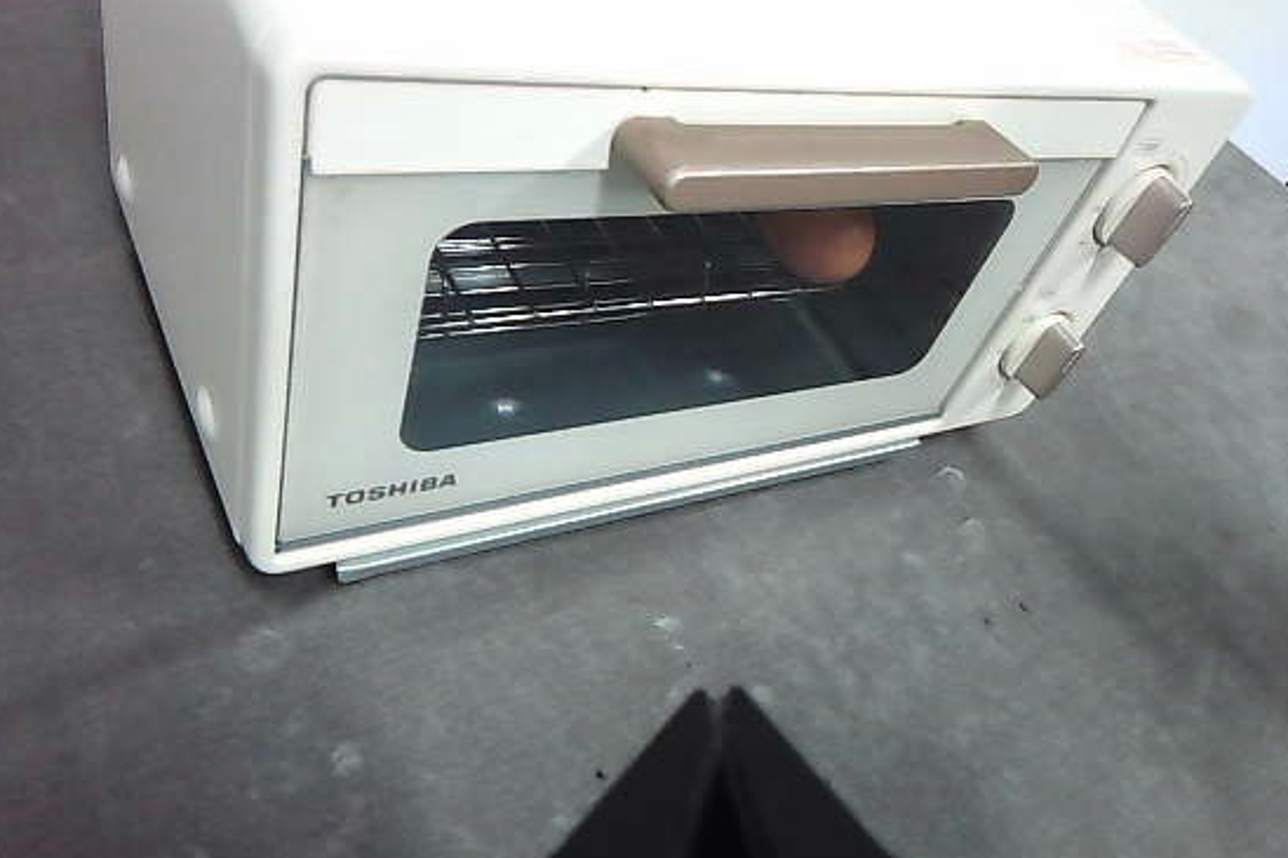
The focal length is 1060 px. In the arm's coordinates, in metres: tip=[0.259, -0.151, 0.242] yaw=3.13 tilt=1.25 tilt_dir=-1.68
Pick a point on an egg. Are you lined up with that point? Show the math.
Egg: at (821, 247)
Where the gripper would land, going straight down: below the image
Error right in the image ≈ 0.054 m
Error up in the image ≈ 0.251 m
Image right, in the arm's axes = (cos(yaw), sin(yaw)) = (cos(3.13), sin(3.13)) = (-1.000, 0.012)
Image up, in the arm's axes = (-sin(yaw), cos(yaw)) = (-0.012, -1.000)
Move = error right × image right + error up × image up = 0.054 × (-1.000, 0.012) + 0.251 × (-0.012, -1.000) = (-0.057, -0.250) m
New position = tip + move = (0.259, -0.151) + (-0.057, -0.250) = (0.202, -0.401) m
Length of the move = √((-0.057)² + (-0.250)²) = 0.256 m
Lined up (within 0.02 m)? 0.256 ≥ 0.02, so no
